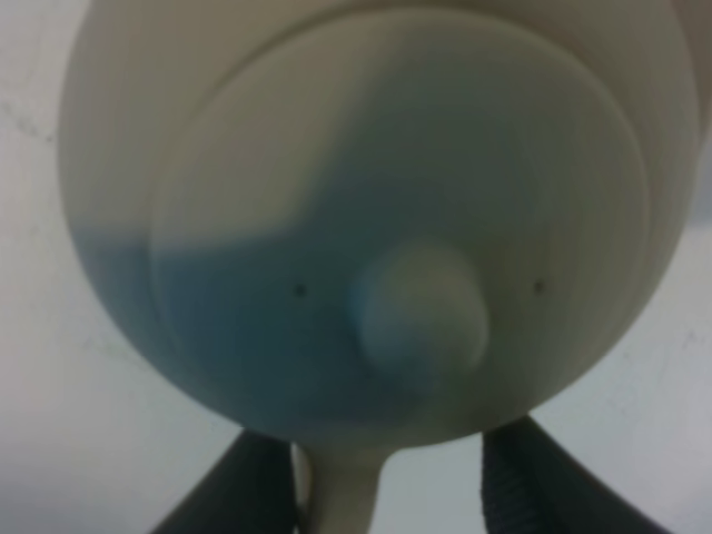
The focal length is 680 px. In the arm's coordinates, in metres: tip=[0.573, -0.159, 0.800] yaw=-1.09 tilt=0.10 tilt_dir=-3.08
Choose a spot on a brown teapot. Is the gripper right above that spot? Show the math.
Brown teapot: at (367, 168)
Spot straight below the gripper: (372, 436)
Offset right in the picture ≈ -0.002 m
Offset up in the picture ≈ 0.057 m
Picture right, in the arm's axes = (cos(yaw), sin(yaw)) = (cos(-1.09), sin(-1.09)) = (0.462, -0.887)
Picture up, in the arm's axes = (-sin(yaw), cos(yaw)) = (0.887, 0.462)
Move = offset right * picture right + offset up * picture up = -0.002 * (0.462, -0.887) + 0.057 * (0.887, 0.462) = (0.050, 0.028) m
Target = tip + move = (0.573, -0.159) + (0.050, 0.028) = (0.623, -0.131) m
Distance to move = sqrt(0.050^2 + 0.028^2) = 0.057 m
Lined up (within 0.02 m)? 0.057 >= 0.02, so no
